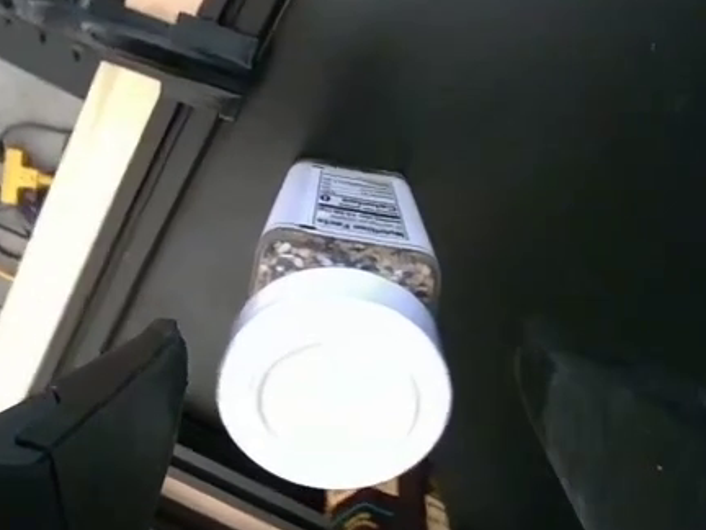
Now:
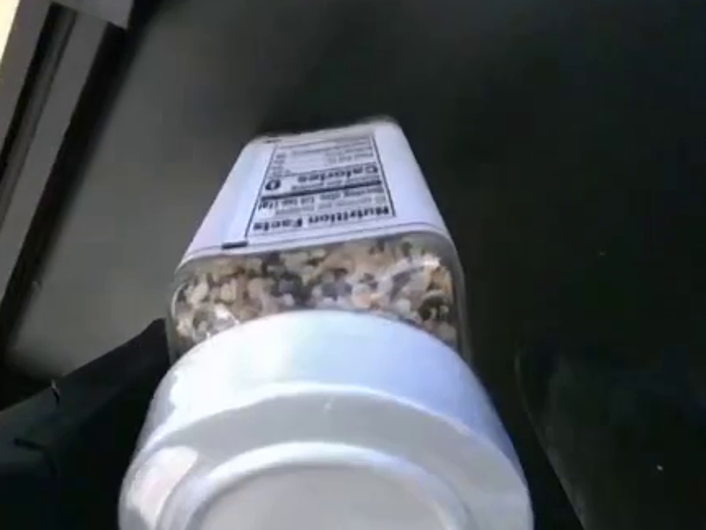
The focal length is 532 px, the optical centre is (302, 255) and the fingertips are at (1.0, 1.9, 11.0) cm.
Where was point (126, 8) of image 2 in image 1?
[234, 109]
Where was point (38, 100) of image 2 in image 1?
[160, 162]
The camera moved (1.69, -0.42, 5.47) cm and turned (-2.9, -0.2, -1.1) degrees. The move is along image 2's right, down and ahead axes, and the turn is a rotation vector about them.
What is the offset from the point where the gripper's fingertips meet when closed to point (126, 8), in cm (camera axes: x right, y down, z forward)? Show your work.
Same point in image 1: (234, 109)
Lens distortion: small
Corrected for the turn = (234, 109) rotated by (2.9, 0.2, 1.1) degrees = (238, 78)
Shift in x = 238 - 126 = 112 px
Pixels from centre = 238 - 302 = -64 px
Depth = (focal length · move right - pixels from centre · move ahead) / shift = (532 · 1.69 - (-64) · 5.47) / 112 = (899.08 - (-350.08)) / 112 = 1249.16 / 112 = 11.2 cm
Right of the camera = (x - centre x) · depth / focal length = (126 - 302) · 11.2 / 532 = -3.7 cm
Down from the camera = (y - centre y) · depth / focal length = (8 - 255) · 11.2 / 532 = -5.2 cm
From the fingertips = (right, down, depth) - fingertips = (-3.7, -5.2, 11.2) - (1.0, 1.9, 11.0) = (-4.7, -7.1, 0.2) cm
Between the fingers? no
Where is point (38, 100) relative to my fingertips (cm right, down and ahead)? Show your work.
Same point in image 1: (160, 162)
Lens distortion: small
Corrected for the turn = (160, 162) rotated by (2.9, 0.2, 1.1) degrees = (163, 131)
Shift in x = 163 - 38 = 125 px
Pixels from centre = 163 - 302 = -139 px
Depth = (focal length · move right - pixels from centre · move ahead) / shift = (532 · 1.69 - (-139) · 5.47) / 125 = (899.08 - (-760.33)) / 125 = 1659.41 / 125 = 13.3 cm
Right of the camera = (x - centre x) · depth / focal length = (38 - 302) · 13.3 / 532 = -6.6 cm
Down from the camera = (y - centre y) · depth / focal length = (100 - 255) · 13.3 / 532 = -3.9 cm
From the fingertips = (right, down, depth) - fingertips = (-6.6, -3.9, 13.3) - (1.0, 1.9, 11.0) = (-7.6, -5.8, 2.3) cm
Between the fingers? no
